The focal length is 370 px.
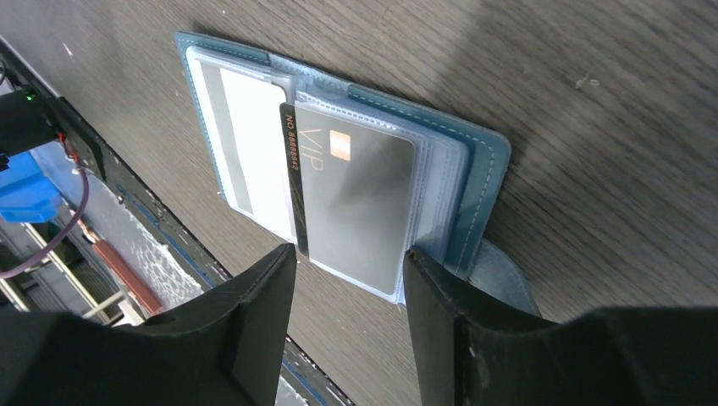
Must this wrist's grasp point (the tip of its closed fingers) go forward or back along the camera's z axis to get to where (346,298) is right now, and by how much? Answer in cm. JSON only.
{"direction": "forward", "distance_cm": 7.4}

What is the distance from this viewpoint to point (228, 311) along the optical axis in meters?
0.078

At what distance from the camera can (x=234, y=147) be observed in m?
0.179

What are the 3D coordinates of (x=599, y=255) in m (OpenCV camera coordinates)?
(0.071, 0.014, 0.106)

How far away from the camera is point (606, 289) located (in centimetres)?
11.0

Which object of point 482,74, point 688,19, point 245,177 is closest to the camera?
point 688,19

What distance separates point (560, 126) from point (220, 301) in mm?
95

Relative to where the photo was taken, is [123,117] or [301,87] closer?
[301,87]

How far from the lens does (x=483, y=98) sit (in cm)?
10.3

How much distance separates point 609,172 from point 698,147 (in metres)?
0.017

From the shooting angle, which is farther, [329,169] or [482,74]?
[329,169]

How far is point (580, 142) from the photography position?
0.093 metres

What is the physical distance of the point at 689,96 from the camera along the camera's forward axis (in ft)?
0.246

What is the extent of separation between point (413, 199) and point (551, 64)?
0.186ft

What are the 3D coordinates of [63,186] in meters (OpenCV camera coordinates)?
(-0.598, -0.043, 0.745)

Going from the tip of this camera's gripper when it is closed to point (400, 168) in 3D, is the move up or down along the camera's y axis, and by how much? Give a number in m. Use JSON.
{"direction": "up", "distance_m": 0.031}

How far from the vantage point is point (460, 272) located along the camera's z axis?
136 mm

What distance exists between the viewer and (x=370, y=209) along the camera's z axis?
142 mm

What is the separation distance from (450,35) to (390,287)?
0.349ft

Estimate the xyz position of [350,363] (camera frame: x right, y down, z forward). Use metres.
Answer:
(-0.003, 0.118, 0.276)

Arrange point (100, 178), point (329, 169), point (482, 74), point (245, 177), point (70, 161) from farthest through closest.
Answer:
point (70, 161), point (100, 178), point (245, 177), point (329, 169), point (482, 74)

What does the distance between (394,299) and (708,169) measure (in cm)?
11.9

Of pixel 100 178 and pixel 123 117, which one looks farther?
pixel 100 178

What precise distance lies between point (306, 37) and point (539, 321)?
11.7 centimetres

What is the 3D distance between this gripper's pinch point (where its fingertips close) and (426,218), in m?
0.038

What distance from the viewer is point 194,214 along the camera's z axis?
12.67 inches

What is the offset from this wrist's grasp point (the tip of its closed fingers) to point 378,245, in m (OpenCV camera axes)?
(0.013, -0.002, 0.003)
